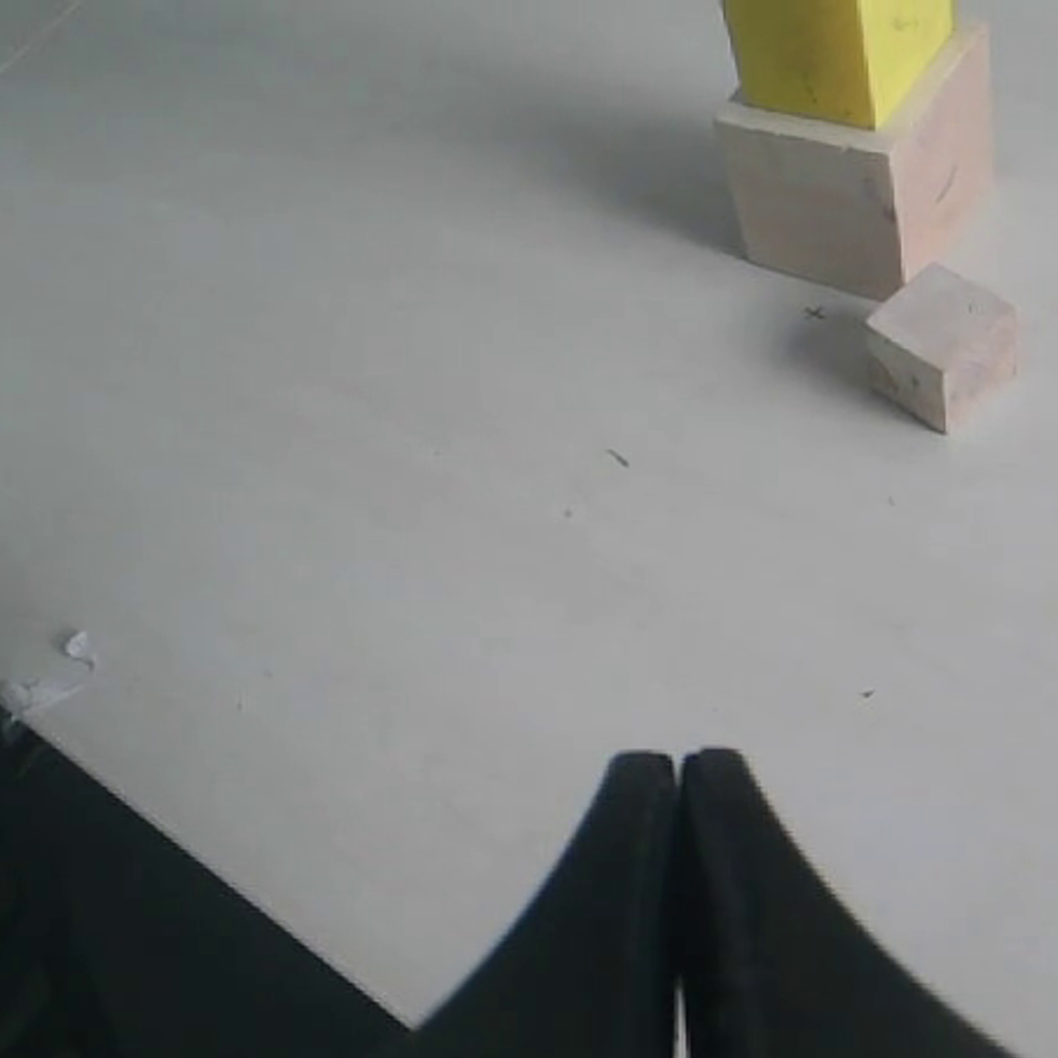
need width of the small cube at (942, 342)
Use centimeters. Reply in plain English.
For the small cube at (942, 342), the width is 5.5 cm.
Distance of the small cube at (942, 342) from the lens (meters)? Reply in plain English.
Looking through the camera, the small cube at (942, 342) is about 0.419 m away.
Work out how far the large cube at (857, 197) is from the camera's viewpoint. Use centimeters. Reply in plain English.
The large cube at (857, 197) lies at roughly 45.0 cm from the camera.
